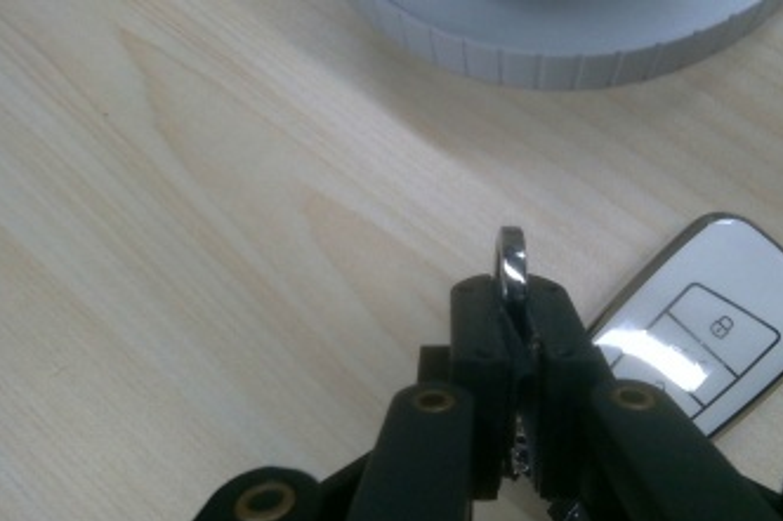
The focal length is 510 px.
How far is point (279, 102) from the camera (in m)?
0.157
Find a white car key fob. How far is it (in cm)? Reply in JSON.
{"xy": [722, 314], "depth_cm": 13.6}
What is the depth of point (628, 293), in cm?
14.0
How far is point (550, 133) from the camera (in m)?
0.149
